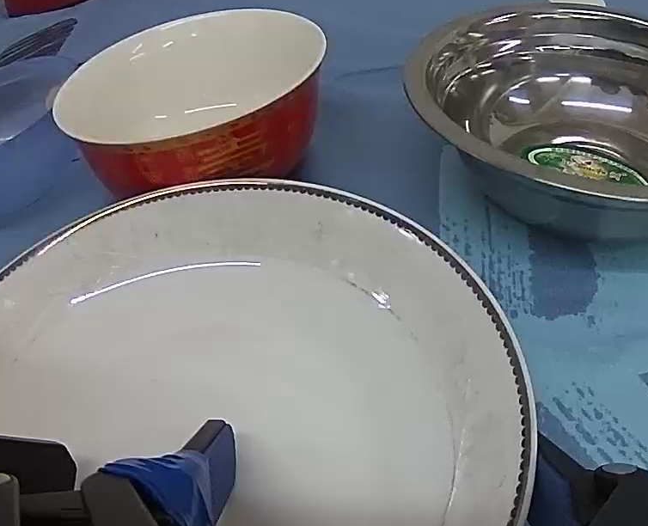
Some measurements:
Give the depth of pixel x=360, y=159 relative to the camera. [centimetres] 27.3cm
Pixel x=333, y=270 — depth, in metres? 0.184m
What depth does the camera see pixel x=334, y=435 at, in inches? 6.6in
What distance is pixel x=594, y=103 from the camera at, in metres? 0.248m
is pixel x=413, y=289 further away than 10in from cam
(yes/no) no
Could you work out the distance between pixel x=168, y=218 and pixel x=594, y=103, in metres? 0.178m
